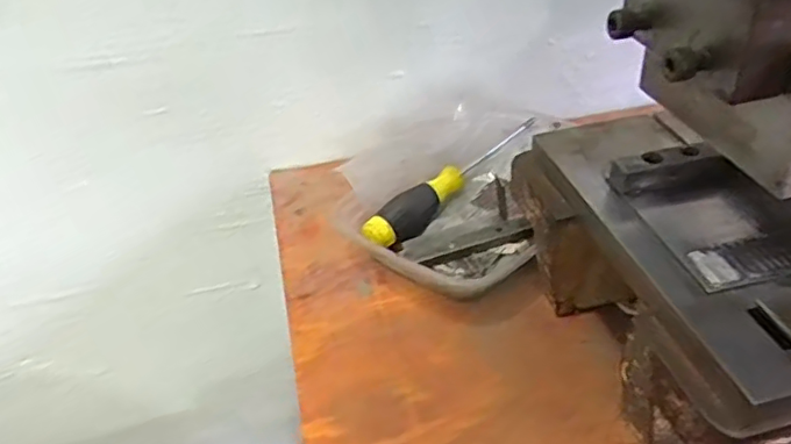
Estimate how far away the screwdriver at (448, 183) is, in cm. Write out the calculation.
Edge pixels: (373, 243), (534, 118)
Real span across the view ≈ 15.9 cm
Span in pixels = √((534 - 373)² + (243 - 118)²) = 204 px
Focal length ≈ 670 px
Distance = focal length · real span / span in pixels = 670 · 15.9 / 204 = 52.2 cm
